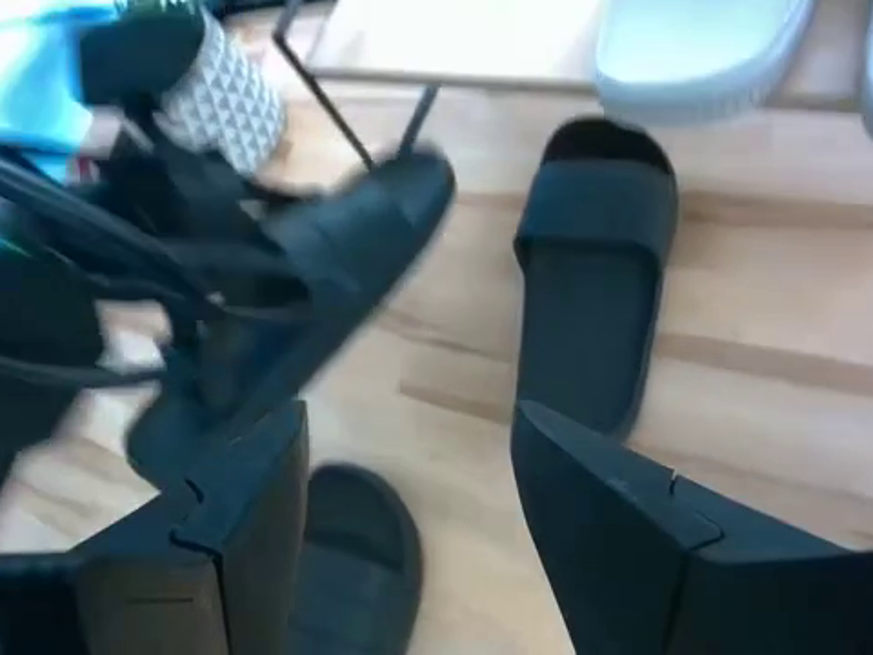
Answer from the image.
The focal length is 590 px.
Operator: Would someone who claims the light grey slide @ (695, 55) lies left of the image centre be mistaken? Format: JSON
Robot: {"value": "yes"}
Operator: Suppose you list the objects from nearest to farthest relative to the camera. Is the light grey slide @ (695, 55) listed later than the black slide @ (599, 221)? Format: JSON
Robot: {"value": "no"}
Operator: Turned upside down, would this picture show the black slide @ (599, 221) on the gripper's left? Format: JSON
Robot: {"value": "yes"}
